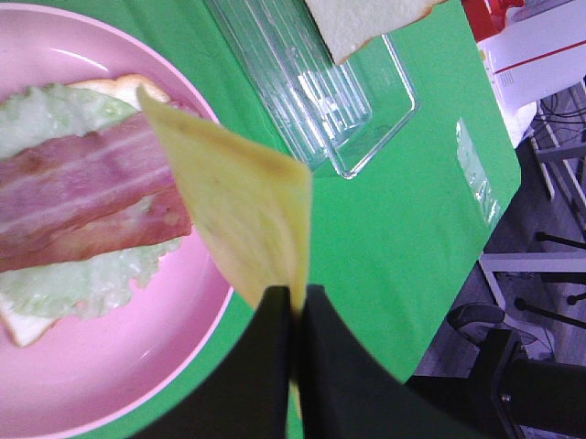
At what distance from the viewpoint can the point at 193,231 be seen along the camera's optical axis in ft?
0.924

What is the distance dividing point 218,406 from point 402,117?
0.370 meters

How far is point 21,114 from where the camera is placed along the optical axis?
21.5cm

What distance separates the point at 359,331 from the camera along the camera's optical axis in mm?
399

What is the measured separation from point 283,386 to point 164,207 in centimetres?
18.8

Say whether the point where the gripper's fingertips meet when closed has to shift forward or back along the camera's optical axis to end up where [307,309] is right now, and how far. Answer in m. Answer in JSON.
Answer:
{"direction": "back", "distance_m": 0.019}

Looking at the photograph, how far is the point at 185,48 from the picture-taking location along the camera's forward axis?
31.1cm

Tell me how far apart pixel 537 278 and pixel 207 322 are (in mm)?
2428

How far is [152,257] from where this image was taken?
0.248 metres

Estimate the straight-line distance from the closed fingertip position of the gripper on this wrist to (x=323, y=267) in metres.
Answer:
0.260

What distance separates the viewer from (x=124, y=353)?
0.816ft

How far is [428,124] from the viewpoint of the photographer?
0.513m

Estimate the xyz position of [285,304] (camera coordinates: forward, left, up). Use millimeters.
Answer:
(105, 1, -24)

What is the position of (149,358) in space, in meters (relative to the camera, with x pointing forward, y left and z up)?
(0.252, 0.078, -0.088)

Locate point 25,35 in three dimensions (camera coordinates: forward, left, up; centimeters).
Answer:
(23.3, 13.6, 8.4)

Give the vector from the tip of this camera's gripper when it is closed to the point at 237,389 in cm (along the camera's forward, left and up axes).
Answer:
(-4.9, 0.8, 0.2)

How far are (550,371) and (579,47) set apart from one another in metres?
1.294

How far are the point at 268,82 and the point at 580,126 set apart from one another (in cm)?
287.7

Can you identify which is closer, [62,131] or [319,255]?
[62,131]

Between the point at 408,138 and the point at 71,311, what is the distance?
37.0cm

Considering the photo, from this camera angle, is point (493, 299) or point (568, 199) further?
point (568, 199)

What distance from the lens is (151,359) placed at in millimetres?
251

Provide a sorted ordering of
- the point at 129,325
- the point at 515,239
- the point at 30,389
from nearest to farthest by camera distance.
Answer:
the point at 30,389 → the point at 129,325 → the point at 515,239

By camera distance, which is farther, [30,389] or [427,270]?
[427,270]

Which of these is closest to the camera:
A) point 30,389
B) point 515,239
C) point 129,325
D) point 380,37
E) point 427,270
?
point 30,389

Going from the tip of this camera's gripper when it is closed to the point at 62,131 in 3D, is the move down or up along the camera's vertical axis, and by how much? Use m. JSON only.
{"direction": "up", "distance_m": 0.066}

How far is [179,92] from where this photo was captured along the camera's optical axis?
277 millimetres
